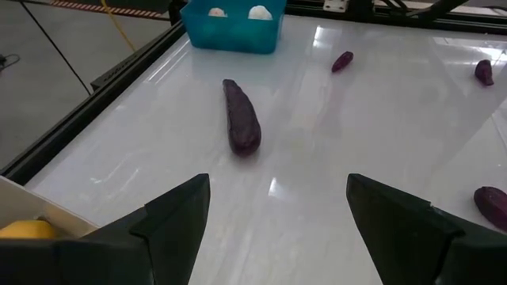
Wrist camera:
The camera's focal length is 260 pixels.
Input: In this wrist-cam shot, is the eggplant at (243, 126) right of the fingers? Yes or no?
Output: No
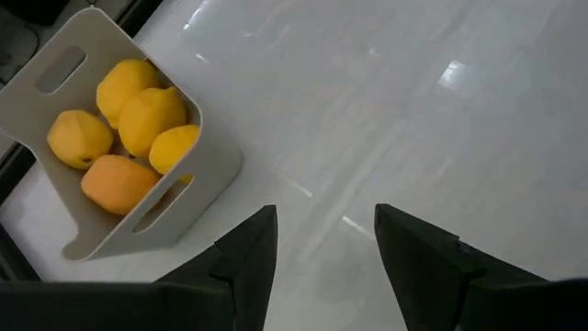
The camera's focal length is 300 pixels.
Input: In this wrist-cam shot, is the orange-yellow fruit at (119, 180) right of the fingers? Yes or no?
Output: No
